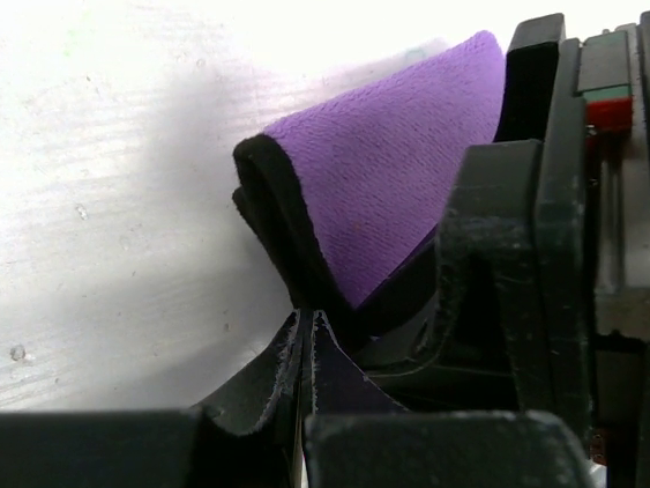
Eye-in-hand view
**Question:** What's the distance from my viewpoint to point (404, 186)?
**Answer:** 18.0 cm.

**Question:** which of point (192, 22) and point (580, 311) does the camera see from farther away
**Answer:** Point (192, 22).

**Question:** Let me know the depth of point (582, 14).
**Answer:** 26.9 cm.

